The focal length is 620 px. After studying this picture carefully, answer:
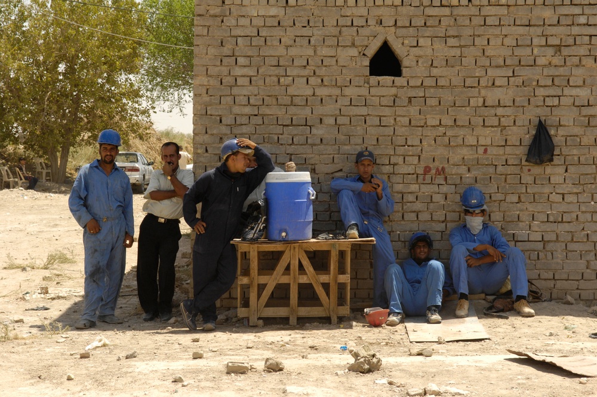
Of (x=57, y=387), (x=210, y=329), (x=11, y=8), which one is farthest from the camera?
(x=11, y=8)

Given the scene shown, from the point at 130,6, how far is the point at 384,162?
64.9 ft

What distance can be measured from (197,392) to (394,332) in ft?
7.61

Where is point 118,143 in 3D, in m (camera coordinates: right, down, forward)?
(-1.79, -0.55, 6.22)

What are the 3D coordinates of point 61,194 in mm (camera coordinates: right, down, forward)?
(-8104, -133, 21359)

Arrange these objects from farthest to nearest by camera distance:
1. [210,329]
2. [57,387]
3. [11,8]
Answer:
[11,8] > [210,329] > [57,387]

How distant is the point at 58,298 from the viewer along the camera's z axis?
7570mm

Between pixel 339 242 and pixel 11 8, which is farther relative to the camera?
pixel 11 8

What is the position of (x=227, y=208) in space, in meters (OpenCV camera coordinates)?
(-0.67, 0.10, 5.91)

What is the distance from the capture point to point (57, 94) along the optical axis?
22.1 metres

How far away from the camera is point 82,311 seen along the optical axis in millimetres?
6770

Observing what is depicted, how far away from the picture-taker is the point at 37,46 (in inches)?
859

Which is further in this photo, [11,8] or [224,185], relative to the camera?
[11,8]

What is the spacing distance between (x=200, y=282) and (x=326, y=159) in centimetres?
186

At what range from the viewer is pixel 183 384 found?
13.7ft

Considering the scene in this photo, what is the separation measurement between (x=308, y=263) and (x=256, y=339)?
0.94 metres

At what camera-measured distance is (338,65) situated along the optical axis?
661 centimetres

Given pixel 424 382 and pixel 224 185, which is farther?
pixel 224 185

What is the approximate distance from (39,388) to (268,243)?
239 centimetres

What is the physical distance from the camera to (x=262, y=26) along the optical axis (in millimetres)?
6582

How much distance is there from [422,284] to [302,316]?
124 cm

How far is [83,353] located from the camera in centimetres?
489

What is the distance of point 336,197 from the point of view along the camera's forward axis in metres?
6.65
